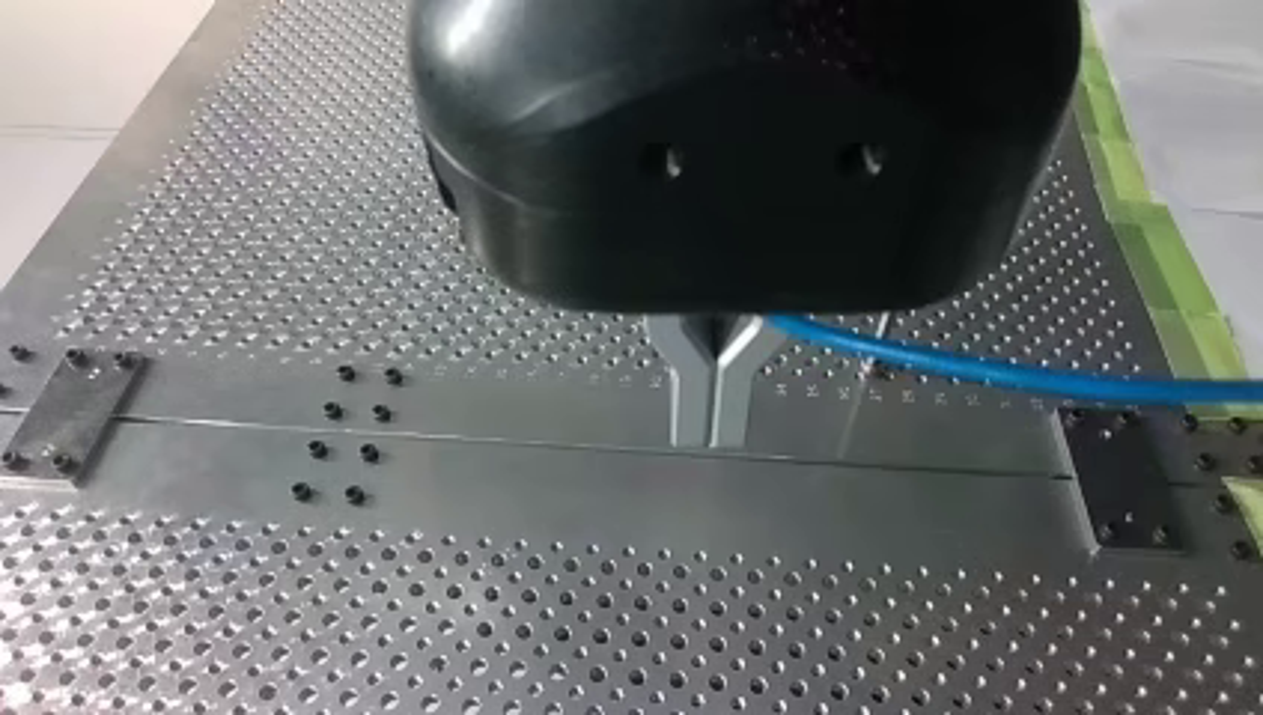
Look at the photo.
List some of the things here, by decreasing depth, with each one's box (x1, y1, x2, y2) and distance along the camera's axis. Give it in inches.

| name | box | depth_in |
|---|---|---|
| metal bracket plate | [0, 349, 146, 483] | 21.0 |
| metal bracket plate | [1057, 408, 1183, 551] | 20.7 |

